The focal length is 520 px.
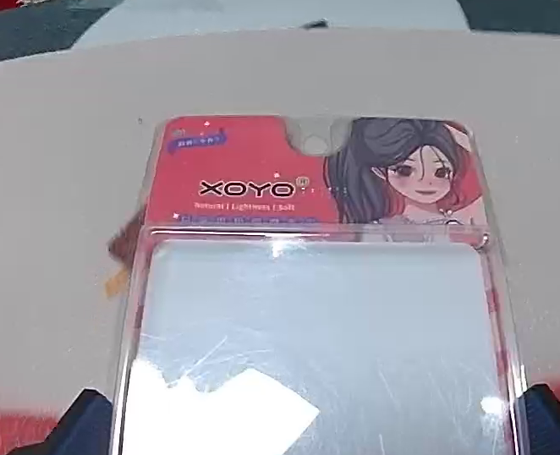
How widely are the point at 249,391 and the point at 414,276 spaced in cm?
5.2

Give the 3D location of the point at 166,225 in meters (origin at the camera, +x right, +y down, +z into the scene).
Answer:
(-0.032, -0.001, 0.146)

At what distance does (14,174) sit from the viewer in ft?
0.542

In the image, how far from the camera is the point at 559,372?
12.4 centimetres

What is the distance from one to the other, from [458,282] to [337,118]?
0.067 meters

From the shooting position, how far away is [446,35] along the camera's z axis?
0.654 feet

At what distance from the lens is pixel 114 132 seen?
0.173 m

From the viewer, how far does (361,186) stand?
5.91 inches

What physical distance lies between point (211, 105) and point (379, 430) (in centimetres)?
11.9

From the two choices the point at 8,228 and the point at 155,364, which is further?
the point at 8,228

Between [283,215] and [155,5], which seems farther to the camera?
[155,5]

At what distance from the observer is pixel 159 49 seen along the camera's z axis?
0.196 metres

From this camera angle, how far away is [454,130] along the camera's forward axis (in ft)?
0.529

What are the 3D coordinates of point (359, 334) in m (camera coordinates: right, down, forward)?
(0.020, 0.026, 0.126)

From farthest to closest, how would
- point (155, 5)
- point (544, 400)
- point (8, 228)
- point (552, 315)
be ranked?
point (155, 5) > point (8, 228) > point (552, 315) > point (544, 400)

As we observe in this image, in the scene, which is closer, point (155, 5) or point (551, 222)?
point (551, 222)

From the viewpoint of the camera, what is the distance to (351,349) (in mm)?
124

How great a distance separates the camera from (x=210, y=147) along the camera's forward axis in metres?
0.161

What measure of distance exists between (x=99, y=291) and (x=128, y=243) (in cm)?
1.7

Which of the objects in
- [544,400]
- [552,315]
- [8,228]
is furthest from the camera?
[8,228]

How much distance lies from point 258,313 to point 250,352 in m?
0.010

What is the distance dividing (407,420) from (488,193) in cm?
7.8

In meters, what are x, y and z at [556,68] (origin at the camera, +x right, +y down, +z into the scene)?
(0.115, -0.068, 0.189)
